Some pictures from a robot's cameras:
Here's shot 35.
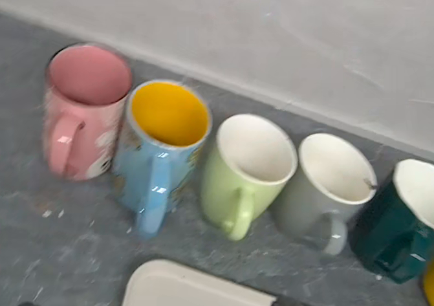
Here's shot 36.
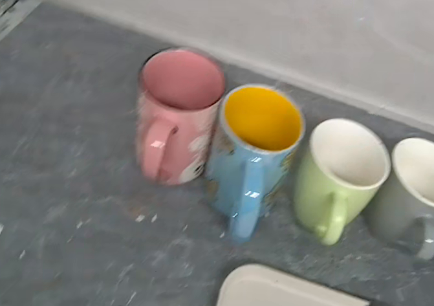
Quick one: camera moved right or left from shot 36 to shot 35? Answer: right
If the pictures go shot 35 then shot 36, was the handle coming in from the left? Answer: yes
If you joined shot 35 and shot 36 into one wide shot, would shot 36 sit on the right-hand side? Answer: no
